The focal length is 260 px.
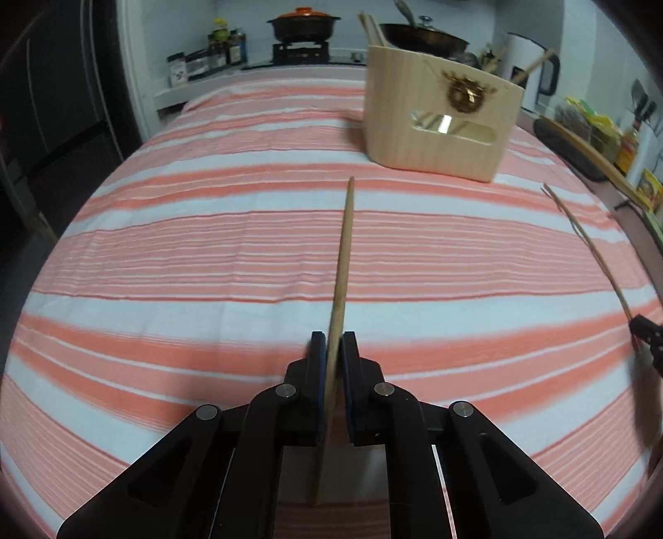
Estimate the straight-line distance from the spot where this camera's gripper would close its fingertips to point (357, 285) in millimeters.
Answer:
39

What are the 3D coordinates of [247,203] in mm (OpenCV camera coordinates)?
(-68, -59, 200)

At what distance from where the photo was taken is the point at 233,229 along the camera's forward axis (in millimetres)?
180

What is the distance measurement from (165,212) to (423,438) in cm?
24.8

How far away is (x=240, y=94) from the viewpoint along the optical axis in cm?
45.5

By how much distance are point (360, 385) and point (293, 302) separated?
2.85 inches

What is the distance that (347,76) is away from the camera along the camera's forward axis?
1.559 ft

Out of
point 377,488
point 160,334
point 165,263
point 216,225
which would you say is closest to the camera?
point 377,488

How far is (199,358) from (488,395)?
15.7cm

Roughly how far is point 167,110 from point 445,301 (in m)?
0.818

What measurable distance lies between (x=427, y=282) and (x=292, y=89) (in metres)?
0.532

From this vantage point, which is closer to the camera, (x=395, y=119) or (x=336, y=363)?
(x=336, y=363)

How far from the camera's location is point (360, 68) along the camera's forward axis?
0.473m

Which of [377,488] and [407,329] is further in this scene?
[407,329]

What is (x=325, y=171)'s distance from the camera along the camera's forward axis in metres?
0.230

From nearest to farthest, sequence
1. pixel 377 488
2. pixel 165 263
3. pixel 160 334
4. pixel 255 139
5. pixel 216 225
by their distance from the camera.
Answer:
1. pixel 377 488
2. pixel 160 334
3. pixel 165 263
4. pixel 216 225
5. pixel 255 139

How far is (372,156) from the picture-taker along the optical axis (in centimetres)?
24.4

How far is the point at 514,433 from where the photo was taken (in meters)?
0.090

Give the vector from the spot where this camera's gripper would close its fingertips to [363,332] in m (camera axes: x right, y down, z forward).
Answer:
(0.018, -0.004, 0.002)

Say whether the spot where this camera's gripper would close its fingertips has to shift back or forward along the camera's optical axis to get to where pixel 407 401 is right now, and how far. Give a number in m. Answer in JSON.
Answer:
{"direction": "back", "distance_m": 0.060}

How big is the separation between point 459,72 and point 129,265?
32.1 cm

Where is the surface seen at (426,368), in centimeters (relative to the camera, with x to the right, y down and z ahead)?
(5.0, 4.8, 11.9)

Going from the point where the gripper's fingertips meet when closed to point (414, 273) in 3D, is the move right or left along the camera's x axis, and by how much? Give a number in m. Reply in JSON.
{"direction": "right", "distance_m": 0.055}

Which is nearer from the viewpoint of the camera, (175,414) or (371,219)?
(175,414)

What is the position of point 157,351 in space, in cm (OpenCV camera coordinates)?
(-9.9, 4.5, 11.9)

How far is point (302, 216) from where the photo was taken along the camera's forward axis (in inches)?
7.44

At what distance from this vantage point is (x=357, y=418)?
0.068 meters
